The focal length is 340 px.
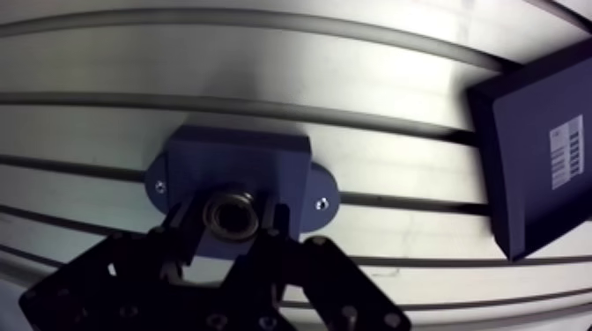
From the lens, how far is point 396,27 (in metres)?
0.162

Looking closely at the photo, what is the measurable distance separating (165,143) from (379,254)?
0.527ft

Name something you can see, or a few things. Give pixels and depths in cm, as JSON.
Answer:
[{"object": "dark-blue tray", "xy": [537, 150], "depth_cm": 18.5}, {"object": "white barcode label", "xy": [561, 154], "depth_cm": 18.6}]

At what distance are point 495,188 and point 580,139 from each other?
0.090 metres

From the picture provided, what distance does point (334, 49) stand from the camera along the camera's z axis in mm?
169

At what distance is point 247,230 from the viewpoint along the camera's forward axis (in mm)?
178

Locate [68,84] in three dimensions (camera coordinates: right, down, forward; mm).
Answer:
(-141, -57, 173)

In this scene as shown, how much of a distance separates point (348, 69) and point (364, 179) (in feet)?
0.222

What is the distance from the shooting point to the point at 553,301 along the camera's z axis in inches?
10.54

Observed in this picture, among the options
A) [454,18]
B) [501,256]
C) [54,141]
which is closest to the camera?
[454,18]

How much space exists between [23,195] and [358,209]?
26.1 centimetres

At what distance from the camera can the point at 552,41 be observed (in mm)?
159

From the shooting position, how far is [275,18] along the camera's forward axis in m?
0.167

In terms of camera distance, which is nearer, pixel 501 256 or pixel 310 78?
pixel 310 78

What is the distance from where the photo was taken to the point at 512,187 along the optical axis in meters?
0.171

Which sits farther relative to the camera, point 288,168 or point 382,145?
point 382,145

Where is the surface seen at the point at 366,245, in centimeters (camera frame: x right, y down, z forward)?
(5.0, 4.8, 22.4)

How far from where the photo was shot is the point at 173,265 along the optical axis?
0.126m
